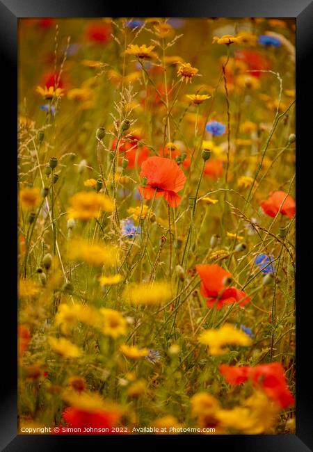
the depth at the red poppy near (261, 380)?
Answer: Depth: 95.6 cm.
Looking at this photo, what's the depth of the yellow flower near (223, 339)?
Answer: About 95.4 cm.
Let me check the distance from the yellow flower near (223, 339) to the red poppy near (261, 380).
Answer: About 5.7 cm apart.
